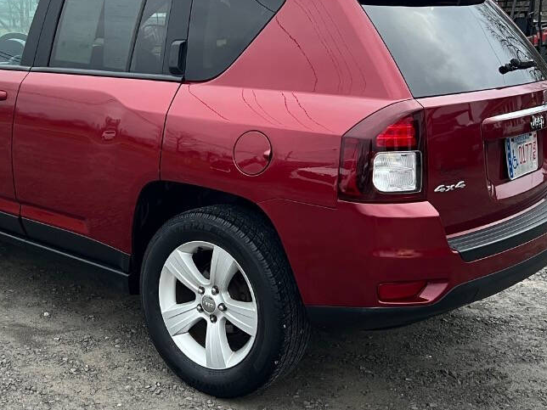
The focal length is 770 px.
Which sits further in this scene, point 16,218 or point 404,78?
point 16,218

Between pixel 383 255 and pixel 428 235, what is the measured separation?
0.58 ft

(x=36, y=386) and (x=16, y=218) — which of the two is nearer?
(x=36, y=386)

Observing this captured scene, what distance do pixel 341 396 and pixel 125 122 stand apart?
4.81 feet

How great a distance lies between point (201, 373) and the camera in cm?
320

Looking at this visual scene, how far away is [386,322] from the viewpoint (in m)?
2.84

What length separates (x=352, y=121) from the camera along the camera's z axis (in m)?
2.69

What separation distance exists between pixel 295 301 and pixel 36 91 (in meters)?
1.63

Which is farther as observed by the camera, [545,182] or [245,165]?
[545,182]

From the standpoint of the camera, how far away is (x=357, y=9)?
9.46ft

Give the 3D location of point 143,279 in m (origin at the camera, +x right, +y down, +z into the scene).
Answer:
(-0.56, 0.32, 3.30)

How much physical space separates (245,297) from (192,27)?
114 centimetres

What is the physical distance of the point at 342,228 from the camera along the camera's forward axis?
8.94 ft

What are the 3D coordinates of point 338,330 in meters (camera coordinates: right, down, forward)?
(0.24, 0.47, 2.94)

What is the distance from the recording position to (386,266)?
2.74m

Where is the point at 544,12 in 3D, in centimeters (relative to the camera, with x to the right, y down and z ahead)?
(2510, -1798, 7345)

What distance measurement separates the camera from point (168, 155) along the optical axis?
3077mm

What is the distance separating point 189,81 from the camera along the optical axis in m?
3.12

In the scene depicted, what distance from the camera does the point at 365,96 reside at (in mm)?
2736

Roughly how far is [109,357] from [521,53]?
91.2 inches

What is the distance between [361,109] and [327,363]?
138 centimetres
